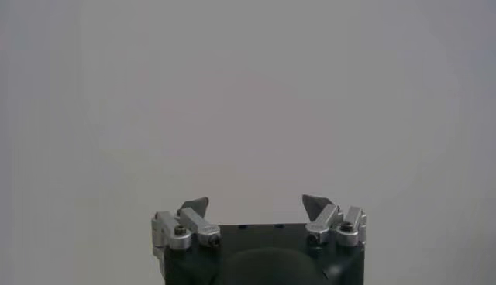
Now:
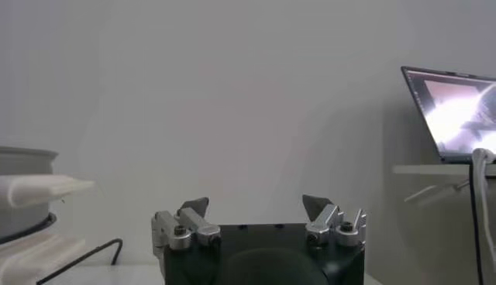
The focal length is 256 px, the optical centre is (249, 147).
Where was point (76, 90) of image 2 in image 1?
[140, 199]
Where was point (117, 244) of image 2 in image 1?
out of view
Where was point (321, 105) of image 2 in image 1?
[467, 240]
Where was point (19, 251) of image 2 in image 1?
out of view
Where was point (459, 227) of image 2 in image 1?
out of view
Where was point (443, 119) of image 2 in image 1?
out of view
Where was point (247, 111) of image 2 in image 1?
hidden
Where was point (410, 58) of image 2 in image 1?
out of view
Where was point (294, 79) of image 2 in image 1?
[417, 196]
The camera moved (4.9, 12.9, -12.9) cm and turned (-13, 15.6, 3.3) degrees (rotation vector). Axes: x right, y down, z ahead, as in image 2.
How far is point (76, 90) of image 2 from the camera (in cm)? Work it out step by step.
Same point in image 1: (140, 199)
Lens distortion: small
Corrected for the turn = (140, 199) rotated by (13, -15.6, -3.3) degrees = (51, 153)
Disparity in y = 153 - 90 = 63 px
Pixels from centre = 153 - 147 = 6 px
Depth = (focal length * move down - pixels from centre * move ahead) / disparity = (256 * 12.9 - 6 * (-12.9)) / 63 = (3302.4 - (-77.4)) / 63 = 3379.8 / 63 = 53.6 cm
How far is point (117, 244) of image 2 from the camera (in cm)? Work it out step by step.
Same point in image 1: out of view, so can't triangulate
Estimated depth ≈ 53.0 cm
